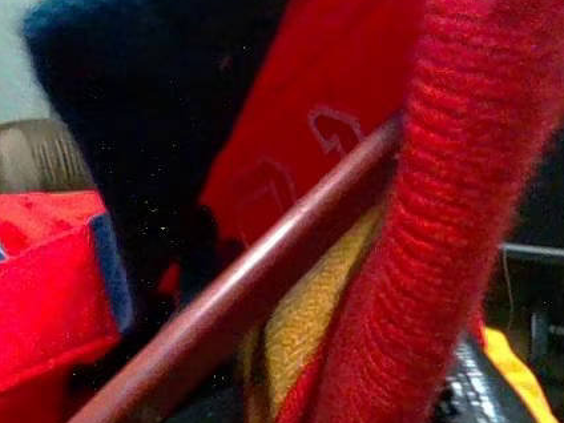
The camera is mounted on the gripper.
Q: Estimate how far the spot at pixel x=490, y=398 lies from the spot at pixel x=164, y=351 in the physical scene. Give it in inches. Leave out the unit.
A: 1.5
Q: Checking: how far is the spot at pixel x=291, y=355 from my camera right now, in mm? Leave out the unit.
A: 71
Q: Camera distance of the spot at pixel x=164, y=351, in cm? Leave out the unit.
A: 6.5
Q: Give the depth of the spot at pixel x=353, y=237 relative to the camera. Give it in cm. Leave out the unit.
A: 7.0
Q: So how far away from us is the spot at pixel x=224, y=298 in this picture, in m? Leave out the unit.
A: 0.068
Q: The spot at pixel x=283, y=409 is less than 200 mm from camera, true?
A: Yes.
